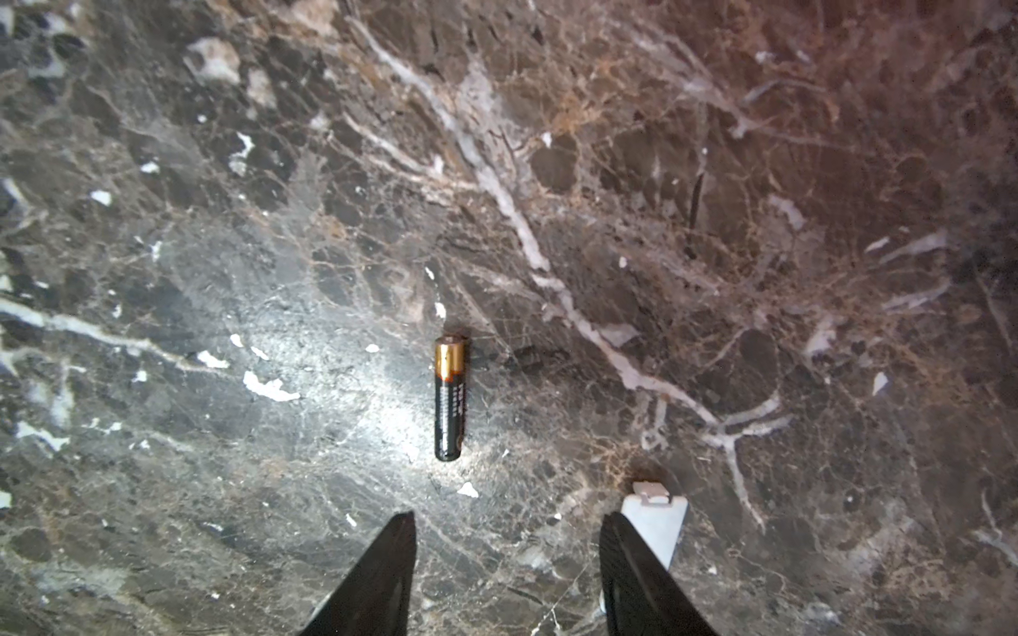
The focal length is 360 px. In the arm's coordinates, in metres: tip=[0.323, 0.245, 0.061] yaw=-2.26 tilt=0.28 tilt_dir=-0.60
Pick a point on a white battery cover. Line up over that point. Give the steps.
White battery cover: at (658, 523)
Where the gripper would land: (503, 442)
Error right in the picture: about 0.061 m
Error up in the picture: about -0.029 m
Picture right, in the arm's axes = (cos(yaw), sin(yaw)) = (cos(-2.26), sin(-2.26)) = (-0.636, -0.772)
Picture up, in the arm's axes = (-sin(yaw), cos(yaw)) = (0.772, -0.636)
Move = error right * picture right + error up * picture up = 0.061 * (-0.636, -0.772) + (-0.029) * (0.772, -0.636) = (-0.061, -0.029) m
New position = tip + move = (0.323, 0.245) + (-0.061, -0.029) = (0.262, 0.216) m
Distance to move = sqrt((-0.061)^2 + (-0.029)^2) = 0.068 m
Lined up already (within 0.02 m)? 0.068 >= 0.02, so no
